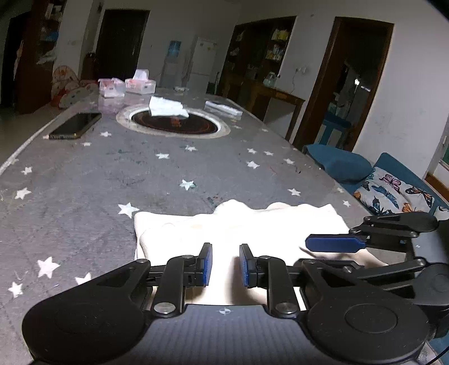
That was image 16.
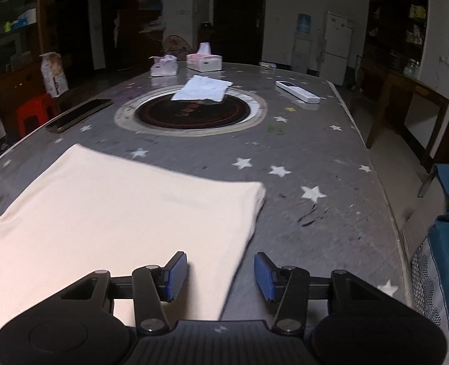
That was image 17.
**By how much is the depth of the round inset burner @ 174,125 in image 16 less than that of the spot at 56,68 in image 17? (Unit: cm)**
105.0 centimeters

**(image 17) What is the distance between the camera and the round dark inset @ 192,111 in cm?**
Approximately 44.7 centimeters

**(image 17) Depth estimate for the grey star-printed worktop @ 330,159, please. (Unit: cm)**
Approximately 31.7 centimeters

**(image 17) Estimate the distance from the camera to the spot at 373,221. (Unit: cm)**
Approximately 22.2 centimeters

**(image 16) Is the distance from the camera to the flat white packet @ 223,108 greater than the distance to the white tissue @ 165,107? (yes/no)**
Yes

